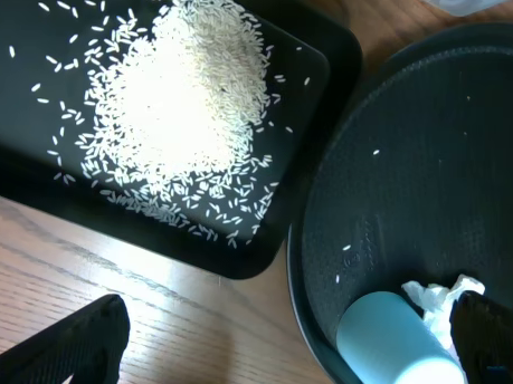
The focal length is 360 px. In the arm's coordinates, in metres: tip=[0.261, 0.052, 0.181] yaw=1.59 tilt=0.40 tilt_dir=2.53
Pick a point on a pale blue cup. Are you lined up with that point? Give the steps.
Pale blue cup: pixel (389, 339)
Going straight down, the gripper lands at: (230, 195)
Error right in the image ≈ 0.103 m
Error up in the image ≈ -0.095 m
Image right, in the arm's axes = (cos(yaw), sin(yaw)) = (cos(1.59), sin(1.59)) = (-0.019, 1.000)
Image up, in the arm's axes = (-sin(yaw), cos(yaw)) = (-1.000, -0.019)
Move = error right × image right + error up × image up = 0.103 × (-0.019, 1.000) + (-0.095) × (-1.000, -0.019) = (0.093, 0.105) m
New position = tip + move = (0.261, 0.052) + (0.093, 0.105) = (0.354, 0.157) m
Distance to move = √(0.093² + 0.105²) = 0.140 m
Lined up (within 0.02 m)? 0.140 ≥ 0.02, so no
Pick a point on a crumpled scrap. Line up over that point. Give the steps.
Crumpled scrap: pixel (439, 301)
Going straight down, the gripper lands at: (230, 195)
Error right in the image ≈ 0.176 m
Error up in the image ≈ -0.095 m
Image right, in the arm's axes = (cos(yaw), sin(yaw)) = (cos(1.59), sin(1.59)) = (-0.019, 1.000)
Image up, in the arm's axes = (-sin(yaw), cos(yaw)) = (-1.000, -0.019)
Move = error right × image right + error up × image up = 0.176 × (-0.019, 1.000) + (-0.095) × (-1.000, -0.019) = (0.092, 0.178) m
New position = tip + move = (0.261, 0.052) + (0.092, 0.178) = (0.353, 0.230) m
Distance to move = √(0.092² + 0.178²) = 0.200 m
Lined up to begin with (within 0.02 m)? 0.200 ≥ 0.02, so no
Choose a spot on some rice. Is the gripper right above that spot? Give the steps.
Rice: pixel (182, 94)
Going straight down, the gripper lands at: (230, 195)
Error right in the image ≈ -0.033 m
Error up in the image ≈ 0.074 m
Image right, in the arm's axes = (cos(yaw), sin(yaw)) = (cos(1.59), sin(1.59)) = (-0.019, 1.000)
Image up, in the arm's axes = (-sin(yaw), cos(yaw)) = (-1.000, -0.019)
Move = error right × image right + error up × image up = -0.033 × (-0.019, 1.000) + 0.074 × (-1.000, -0.019) = (-0.073, -0.034) m
New position = tip + move = (0.261, 0.052) + (-0.073, -0.034) = (0.188, 0.018) m
Distance to move = √((-0.073)² + (-0.034)²) = 0.081 m
Lined up (within 0.02 m)? 0.081 ≥ 0.02, so no
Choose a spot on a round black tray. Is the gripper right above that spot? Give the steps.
Round black tray: pixel (467, 150)
Going straight down, the gripper lands at: (230, 195)
Error right in the image ≈ 0.206 m
Error up in the image ≈ 0.034 m
Image right, in the arm's axes = (cos(yaw), sin(yaw)) = (cos(1.59), sin(1.59)) = (-0.019, 1.000)
Image up, in the arm's axes = (-sin(yaw), cos(yaw)) = (-1.000, -0.019)
Move = error right × image right + error up × image up = 0.206 × (-0.019, 1.000) + 0.034 × (-1.000, -0.019) = (-0.038, 0.205) m
New position = tip + move = (0.261, 0.052) + (-0.038, 0.205) = (0.223, 0.257) m
Distance to move = √((-0.038)² + 0.205²) = 0.208 m
Lined up (within 0.02 m)? 0.208 ≥ 0.02, so no
